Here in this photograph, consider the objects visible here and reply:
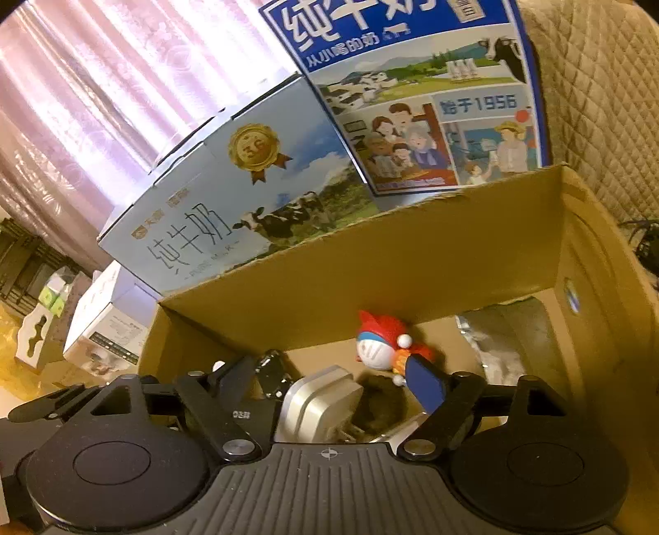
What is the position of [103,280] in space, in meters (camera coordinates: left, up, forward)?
(0.362, 0.008, 0.398)

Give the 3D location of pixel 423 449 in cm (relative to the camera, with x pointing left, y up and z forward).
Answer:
(-2.0, -3.4, 5.6)

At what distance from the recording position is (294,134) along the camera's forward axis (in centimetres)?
25.4

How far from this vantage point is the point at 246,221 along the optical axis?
0.304 metres

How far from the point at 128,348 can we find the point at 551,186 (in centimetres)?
52.3

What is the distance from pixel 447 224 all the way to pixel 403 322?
115 millimetres

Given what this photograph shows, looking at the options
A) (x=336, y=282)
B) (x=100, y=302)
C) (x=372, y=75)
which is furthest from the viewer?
(x=100, y=302)

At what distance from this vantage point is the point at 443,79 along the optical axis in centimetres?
22.1

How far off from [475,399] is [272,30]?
0.338m

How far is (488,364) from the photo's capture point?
164 millimetres

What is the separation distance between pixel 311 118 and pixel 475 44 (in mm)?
163

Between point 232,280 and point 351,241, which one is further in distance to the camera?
point 232,280

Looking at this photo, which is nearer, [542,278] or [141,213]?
[542,278]

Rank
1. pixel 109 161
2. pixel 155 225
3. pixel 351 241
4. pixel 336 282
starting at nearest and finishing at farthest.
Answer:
pixel 351 241 → pixel 336 282 → pixel 155 225 → pixel 109 161

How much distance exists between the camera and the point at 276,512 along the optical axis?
40mm

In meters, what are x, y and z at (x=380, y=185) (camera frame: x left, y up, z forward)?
(-0.065, 0.125, 0.371)

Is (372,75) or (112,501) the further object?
(372,75)

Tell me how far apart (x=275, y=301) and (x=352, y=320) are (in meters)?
0.068

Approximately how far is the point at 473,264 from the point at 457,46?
0.188 metres

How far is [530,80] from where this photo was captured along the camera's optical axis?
18.0 cm

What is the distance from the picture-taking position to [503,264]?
7.61 inches

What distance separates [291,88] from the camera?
22.3 centimetres

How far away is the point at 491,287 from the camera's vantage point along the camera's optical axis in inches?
8.46
